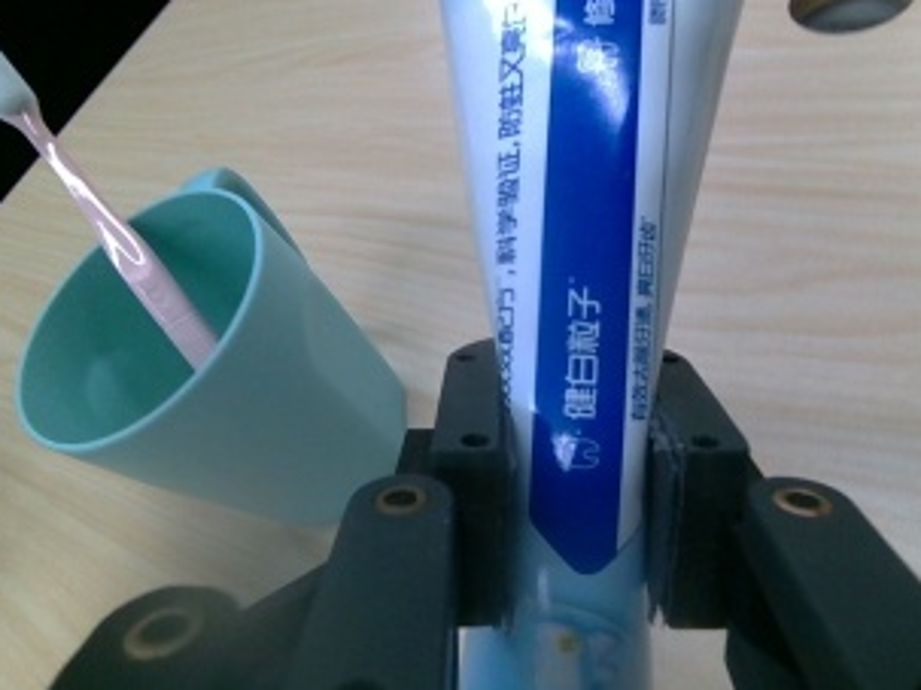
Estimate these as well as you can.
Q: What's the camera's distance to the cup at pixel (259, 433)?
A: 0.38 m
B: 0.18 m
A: B
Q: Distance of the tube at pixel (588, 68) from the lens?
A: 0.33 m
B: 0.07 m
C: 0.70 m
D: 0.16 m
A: B
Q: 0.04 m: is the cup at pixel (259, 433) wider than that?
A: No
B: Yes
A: B
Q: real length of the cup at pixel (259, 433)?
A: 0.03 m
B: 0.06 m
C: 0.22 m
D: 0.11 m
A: D
